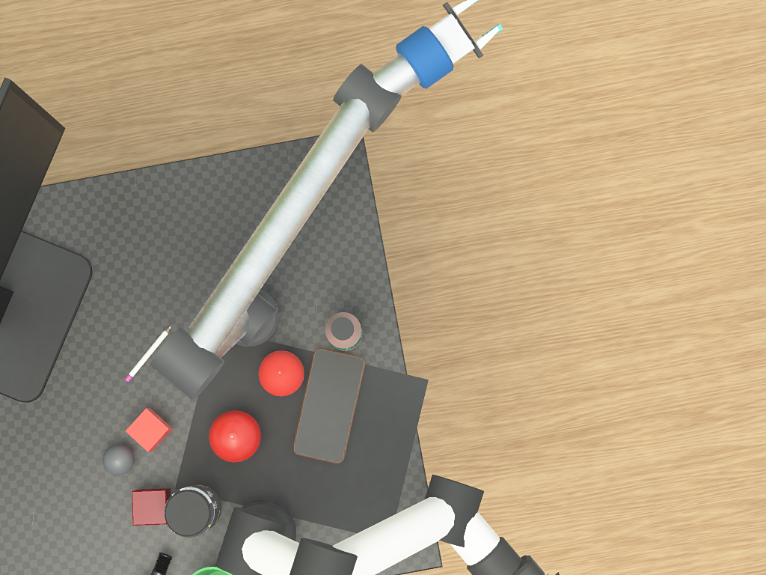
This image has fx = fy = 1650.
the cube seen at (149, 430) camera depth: 2.24 meters.
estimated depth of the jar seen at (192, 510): 2.15 meters.
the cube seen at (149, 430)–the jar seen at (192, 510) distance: 0.15 meters.
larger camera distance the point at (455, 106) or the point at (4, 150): The point at (455, 106).
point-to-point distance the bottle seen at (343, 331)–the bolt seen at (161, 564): 0.41 meters.
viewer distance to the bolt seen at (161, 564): 2.24 meters.
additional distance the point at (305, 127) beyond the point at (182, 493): 0.94 meters.
